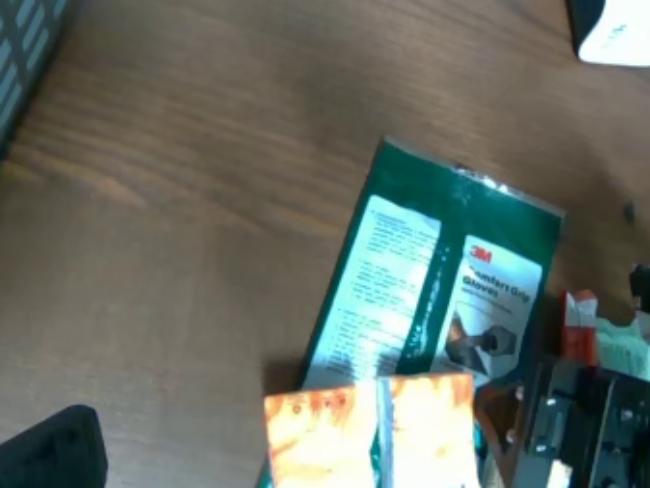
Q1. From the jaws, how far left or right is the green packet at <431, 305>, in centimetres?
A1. right: 3.6

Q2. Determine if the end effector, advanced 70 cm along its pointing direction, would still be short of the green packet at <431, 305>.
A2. no

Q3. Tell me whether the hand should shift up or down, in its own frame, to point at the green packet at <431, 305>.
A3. down

